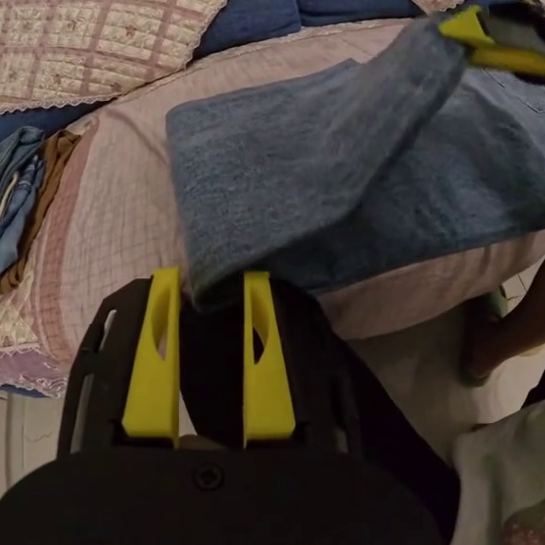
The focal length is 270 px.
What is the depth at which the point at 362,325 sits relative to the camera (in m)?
0.563

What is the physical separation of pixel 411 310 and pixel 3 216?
3.458ft

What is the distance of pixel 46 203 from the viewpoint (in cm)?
58.8

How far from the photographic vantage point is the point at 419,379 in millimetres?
1056

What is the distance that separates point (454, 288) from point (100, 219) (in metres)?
0.755

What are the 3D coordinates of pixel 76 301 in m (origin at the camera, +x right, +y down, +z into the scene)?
(-0.373, 0.058, 0.423)

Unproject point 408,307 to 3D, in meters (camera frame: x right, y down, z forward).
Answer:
(0.281, 0.069, 0.523)

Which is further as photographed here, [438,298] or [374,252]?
[438,298]

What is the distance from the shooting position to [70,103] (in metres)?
0.748

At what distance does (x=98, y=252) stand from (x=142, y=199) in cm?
14.0

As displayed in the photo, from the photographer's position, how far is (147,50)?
2.375ft

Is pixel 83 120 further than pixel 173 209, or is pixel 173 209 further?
pixel 83 120

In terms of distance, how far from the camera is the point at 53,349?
1.388 feet

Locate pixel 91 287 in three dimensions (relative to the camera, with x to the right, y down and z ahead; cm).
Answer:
(-33.5, 2.8, 42.6)

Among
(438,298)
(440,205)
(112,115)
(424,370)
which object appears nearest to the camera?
(440,205)

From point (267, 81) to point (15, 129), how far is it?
3.534ft

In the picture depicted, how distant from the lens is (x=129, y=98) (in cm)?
79.8

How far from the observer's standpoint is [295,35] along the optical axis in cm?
84.2

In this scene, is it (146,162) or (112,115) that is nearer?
(146,162)

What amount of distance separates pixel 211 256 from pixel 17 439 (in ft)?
6.062

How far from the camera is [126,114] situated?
2.277 ft

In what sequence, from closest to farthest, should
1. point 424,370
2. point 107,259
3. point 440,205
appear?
point 440,205 → point 107,259 → point 424,370

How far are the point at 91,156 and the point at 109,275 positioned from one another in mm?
469
